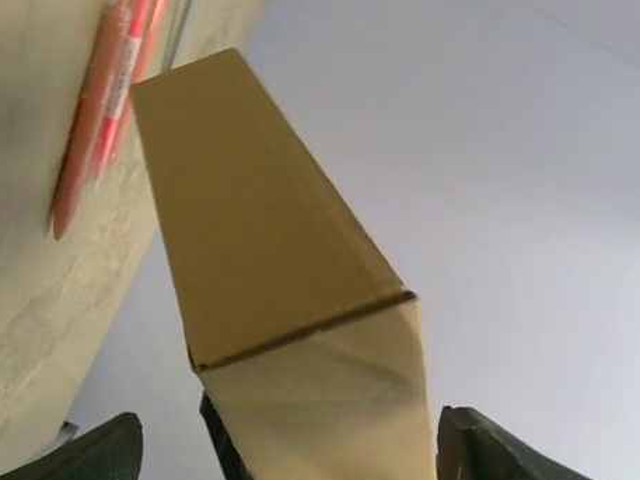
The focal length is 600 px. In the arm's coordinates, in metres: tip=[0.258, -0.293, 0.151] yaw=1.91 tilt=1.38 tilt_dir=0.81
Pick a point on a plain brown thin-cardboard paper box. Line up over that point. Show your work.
Plain brown thin-cardboard paper box: pixel (297, 302)
Spot straight below the gripper: (297, 414)
Error right in the picture ≈ 0.027 m
Error up in the picture ≈ 0.005 m
Picture right, in the arm's axes = (cos(yaw), sin(yaw)) = (cos(1.91), sin(1.91)) = (-0.333, 0.943)
Picture up, in the arm's axes = (-sin(yaw), cos(yaw)) = (-0.943, -0.333)
Move = error right × picture right + error up × picture up = 0.027 × (-0.333, 0.943) + 0.005 × (-0.943, -0.333) = (-0.014, 0.024) m
New position = tip + move = (0.258, -0.293) + (-0.014, 0.024) = (0.244, -0.269) m
Distance to move = √((-0.014)² + 0.024²) = 0.028 m
Lined up already (within 0.02 m)? 0.028 ≥ 0.02, so no
